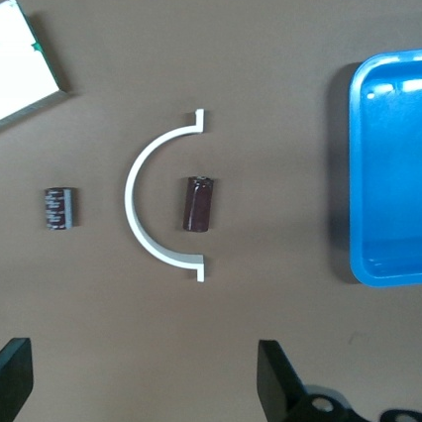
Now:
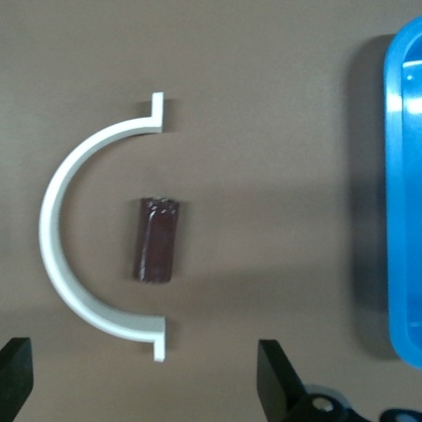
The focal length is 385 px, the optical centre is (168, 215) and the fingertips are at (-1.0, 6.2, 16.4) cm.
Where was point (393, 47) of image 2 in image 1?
[356, 75]
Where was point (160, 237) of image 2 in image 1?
[201, 202]
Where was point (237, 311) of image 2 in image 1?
[251, 251]
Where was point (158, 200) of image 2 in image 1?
[200, 179]
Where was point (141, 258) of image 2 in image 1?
[189, 216]
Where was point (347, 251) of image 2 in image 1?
[324, 210]
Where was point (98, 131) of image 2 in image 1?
[161, 135]
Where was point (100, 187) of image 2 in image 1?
[160, 170]
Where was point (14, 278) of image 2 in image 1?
[106, 230]
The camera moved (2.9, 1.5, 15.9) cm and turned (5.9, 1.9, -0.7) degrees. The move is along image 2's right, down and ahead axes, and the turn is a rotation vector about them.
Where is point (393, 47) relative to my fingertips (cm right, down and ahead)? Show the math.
Match in image 1: (356, 75)
Lens distortion: small
Corrected for the turn = (356, 75) rotated by (-5.9, -1.9, 0.7) degrees = (336, 122)
Shift in y = 122 − 47 = 75 px
Pixels from centre = 122 − 215 = -93 px
Depth = (focal length × move down − pixels from centre × move ahead) ÷ shift = (385 × 1.5 − (-93) × 15.9) ÷ 75 = (577.5 − (-1478.7)) ÷ 75 = 2056.2 ÷ 75 = 27.4 cm
Right of the camera ≈ 16.2 cm
Down from the camera ≈ -12.2 cm
Offset = (right, down, depth) − fingertips = (16.2, -12.2, 27.4) − (-1.0, 6.2, 16.4) = (17.2, -18.4, 11.0) cm
Would closing now pinch that exact spot? no
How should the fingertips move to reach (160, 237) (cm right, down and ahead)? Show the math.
Match in image 1: (201, 202)
Lens distortion: small
Corrected for the turn = (201, 202) rotated by (-5.9, -1.9, 0.7) degrees = (188, 242)
Shift in x = 188 − 160 = 28 px
Pixels from centre = 188 − 168 = 20 px
Depth = (focal length × move right − pixels from centre × move ahead) ÷ shift = (385 × 2.9 − 20 × 15.9) ÷ 28 = (1116.5 − 318) ÷ 28 = 798.5 ÷ 28 = 28.5 cm
Right of the camera = (x − centre x) × depth ÷ focal length = (160 − 168) × 28.5 ÷ 385 = -0.6 cm
Down from the camera = (y − centre y) × depth ÷ focal length = (237 − 215) × 28.5 ÷ 385 = 1.6 cm
Offset = (right, down, depth) − fingertips = (-0.6, 1.6, 28.5) − (-1.0, 6.2, 16.4) = (0.4, -4.6, 12.1) cm
Would closing now pinch that exact spot? no
